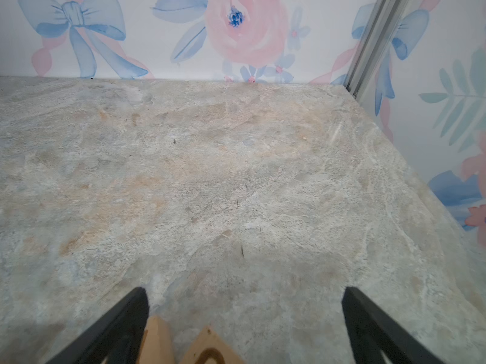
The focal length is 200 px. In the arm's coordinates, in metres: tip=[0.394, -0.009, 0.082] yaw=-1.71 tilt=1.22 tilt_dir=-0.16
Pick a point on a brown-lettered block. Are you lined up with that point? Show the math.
Brown-lettered block: at (210, 350)
Going straight down, the gripper lands at: (242, 329)
Offset right in the image ≈ -0.019 m
Offset up in the image ≈ -0.015 m
Image right, in the arm's axes = (cos(yaw), sin(yaw)) = (cos(-1.71), sin(-1.71)) = (-0.139, -0.990)
Image up, in the arm's axes = (-sin(yaw), cos(yaw)) = (0.990, -0.139)
Move = offset right * image right + offset up * image up = -0.019 * (-0.139, -0.990) + (-0.015) * (0.990, -0.139) = (-0.012, 0.021) m
Goal = tip + move = (0.394, -0.009) + (-0.012, 0.021) = (0.382, 0.012) m
Distance to move = sqrt((-0.012)^2 + 0.021^2) = 0.024 m
Lined up (within 0.02 m)? 0.024 >= 0.02, so no
